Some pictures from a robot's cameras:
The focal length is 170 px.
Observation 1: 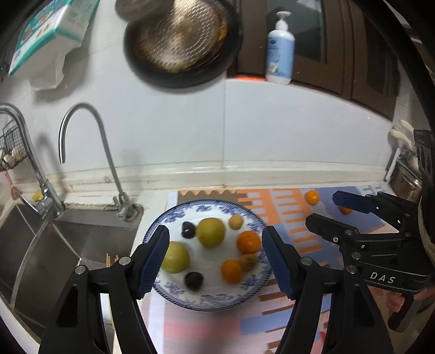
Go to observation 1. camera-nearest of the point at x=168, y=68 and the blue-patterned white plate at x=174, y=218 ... the point at x=168, y=68
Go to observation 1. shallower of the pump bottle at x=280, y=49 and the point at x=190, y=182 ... the pump bottle at x=280, y=49
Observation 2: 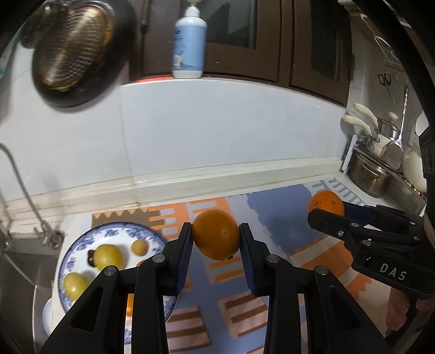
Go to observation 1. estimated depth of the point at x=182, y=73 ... 242 millimetres
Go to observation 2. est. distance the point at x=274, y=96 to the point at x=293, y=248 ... 316 millimetres
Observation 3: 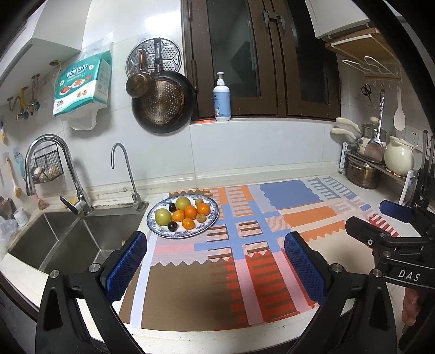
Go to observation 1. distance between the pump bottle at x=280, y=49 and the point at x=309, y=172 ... 321 millimetres
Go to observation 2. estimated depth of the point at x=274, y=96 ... 317 millimetres
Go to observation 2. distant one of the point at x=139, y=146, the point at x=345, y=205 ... the point at x=139, y=146
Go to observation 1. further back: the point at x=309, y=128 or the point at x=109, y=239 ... the point at x=309, y=128
